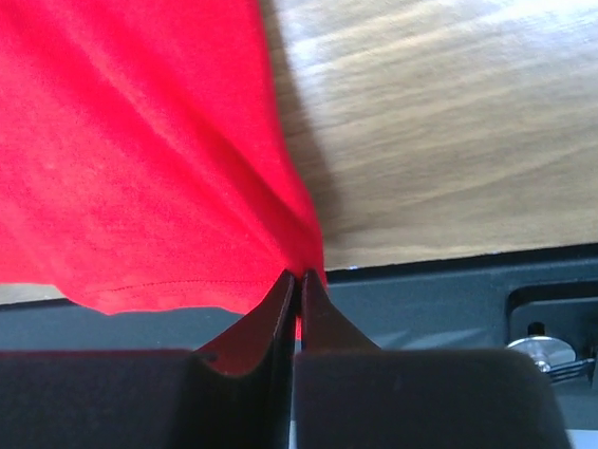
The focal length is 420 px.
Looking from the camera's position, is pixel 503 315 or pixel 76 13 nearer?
pixel 76 13

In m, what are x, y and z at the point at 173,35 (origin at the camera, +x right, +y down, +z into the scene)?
(-0.037, -0.055, 0.122)

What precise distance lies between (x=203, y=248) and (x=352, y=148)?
0.075 metres

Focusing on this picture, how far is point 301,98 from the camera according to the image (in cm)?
13.1

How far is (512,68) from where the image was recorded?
112 mm

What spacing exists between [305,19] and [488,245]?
10.2 cm

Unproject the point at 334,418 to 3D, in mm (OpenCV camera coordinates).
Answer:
(3, 14, 30)

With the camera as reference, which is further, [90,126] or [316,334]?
[90,126]

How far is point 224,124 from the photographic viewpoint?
0.447ft

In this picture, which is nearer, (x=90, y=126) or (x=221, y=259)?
(x=90, y=126)

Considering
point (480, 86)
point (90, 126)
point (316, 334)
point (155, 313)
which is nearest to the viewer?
point (316, 334)

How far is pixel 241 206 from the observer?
5.70 inches

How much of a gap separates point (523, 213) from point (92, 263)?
18.3 cm

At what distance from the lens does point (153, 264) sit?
18.5 cm

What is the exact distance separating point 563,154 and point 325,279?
0.307 ft

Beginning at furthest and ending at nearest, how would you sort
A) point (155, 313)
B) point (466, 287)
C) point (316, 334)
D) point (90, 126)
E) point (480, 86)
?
point (155, 313) → point (466, 287) → point (90, 126) → point (480, 86) → point (316, 334)

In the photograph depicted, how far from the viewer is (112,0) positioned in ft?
0.396

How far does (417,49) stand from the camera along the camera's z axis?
114 mm

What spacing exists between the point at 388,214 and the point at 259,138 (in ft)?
0.180

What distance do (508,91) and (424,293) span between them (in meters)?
0.092

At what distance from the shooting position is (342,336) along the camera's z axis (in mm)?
87

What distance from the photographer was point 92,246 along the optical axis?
18.7cm

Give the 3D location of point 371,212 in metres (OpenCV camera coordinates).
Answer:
(0.027, -0.004, 0.154)
